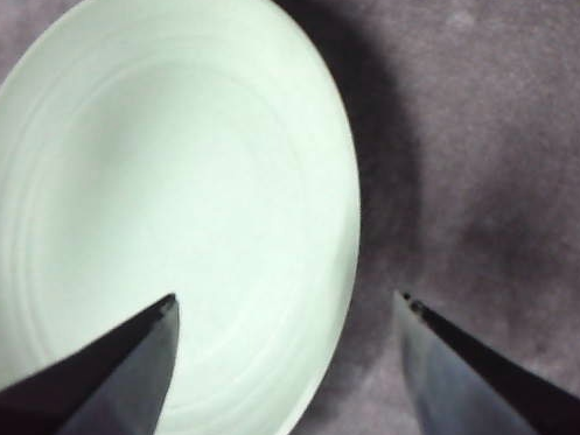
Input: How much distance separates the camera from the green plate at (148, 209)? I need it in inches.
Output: Estimated at 8.8in.
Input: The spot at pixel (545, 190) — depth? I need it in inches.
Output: Maybe 6.1in.
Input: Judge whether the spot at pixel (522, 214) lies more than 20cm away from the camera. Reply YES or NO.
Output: NO.
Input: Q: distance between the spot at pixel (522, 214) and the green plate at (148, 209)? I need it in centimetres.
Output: Somewhere around 14.5cm.
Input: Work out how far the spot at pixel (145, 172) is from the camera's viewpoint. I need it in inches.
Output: Estimated at 8.9in.
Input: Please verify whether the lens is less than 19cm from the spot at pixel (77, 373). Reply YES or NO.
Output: YES.
